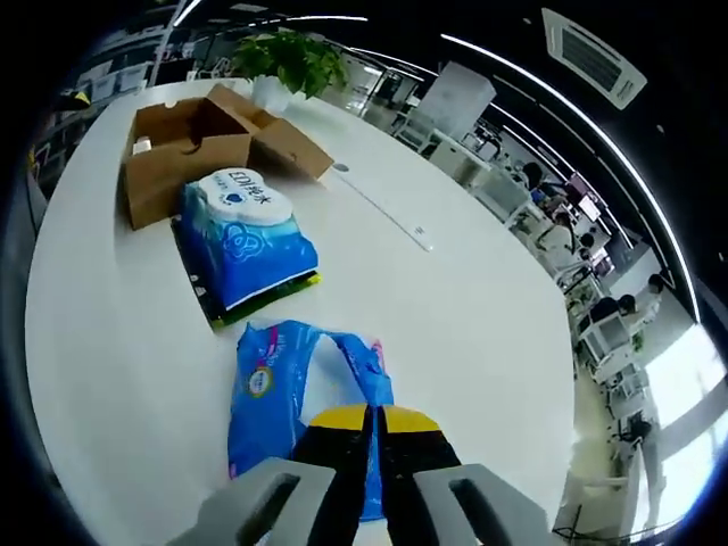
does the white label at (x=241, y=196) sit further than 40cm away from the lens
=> no
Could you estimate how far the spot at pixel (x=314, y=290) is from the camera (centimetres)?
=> 23.1cm
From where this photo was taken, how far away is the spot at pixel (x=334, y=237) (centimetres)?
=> 29.6cm
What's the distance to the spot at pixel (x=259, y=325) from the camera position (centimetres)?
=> 18.2cm
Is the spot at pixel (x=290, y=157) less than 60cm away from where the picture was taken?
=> yes
